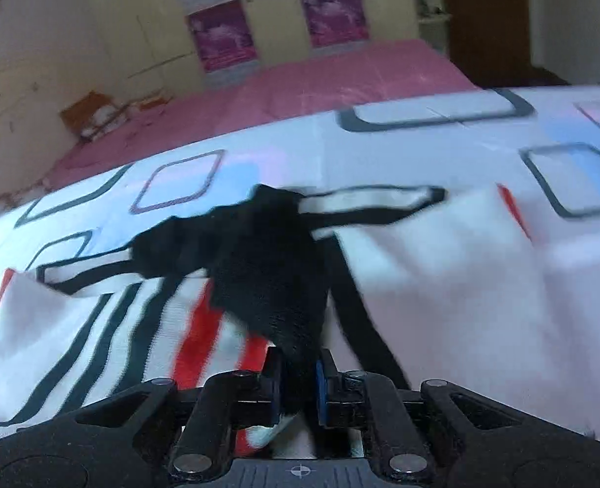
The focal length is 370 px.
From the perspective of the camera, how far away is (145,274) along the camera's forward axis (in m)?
0.287

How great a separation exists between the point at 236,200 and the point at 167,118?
161.7 centimetres

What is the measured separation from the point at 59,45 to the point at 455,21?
110.56 inches

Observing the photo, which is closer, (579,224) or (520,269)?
(520,269)

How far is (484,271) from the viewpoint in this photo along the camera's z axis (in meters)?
0.205

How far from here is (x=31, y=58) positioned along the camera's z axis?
1.338 metres

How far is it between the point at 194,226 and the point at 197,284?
0.340 ft

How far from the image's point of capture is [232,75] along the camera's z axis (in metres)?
2.310

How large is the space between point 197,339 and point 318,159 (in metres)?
0.238

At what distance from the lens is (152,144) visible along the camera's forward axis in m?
1.454

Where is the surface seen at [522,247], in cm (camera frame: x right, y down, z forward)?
(14.7, 0.0, 21.1)

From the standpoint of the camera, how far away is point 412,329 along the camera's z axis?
7.35 inches

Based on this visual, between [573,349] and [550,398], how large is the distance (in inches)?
1.61

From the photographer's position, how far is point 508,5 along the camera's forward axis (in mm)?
2228

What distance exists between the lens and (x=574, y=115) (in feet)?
1.154

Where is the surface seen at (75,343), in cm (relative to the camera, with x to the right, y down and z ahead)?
(-16.5, 7.0, 22.7)

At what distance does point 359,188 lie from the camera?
0.304 meters

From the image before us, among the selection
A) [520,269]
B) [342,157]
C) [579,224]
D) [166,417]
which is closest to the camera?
[166,417]

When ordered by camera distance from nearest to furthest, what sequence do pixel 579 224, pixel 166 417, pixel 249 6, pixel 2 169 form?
1. pixel 166 417
2. pixel 579 224
3. pixel 2 169
4. pixel 249 6

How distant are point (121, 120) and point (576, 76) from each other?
126.66 inches

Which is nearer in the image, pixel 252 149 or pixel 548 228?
pixel 548 228

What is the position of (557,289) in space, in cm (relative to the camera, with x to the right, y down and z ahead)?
(16.4, 2.6, 19.0)

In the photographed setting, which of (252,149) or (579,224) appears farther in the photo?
(252,149)
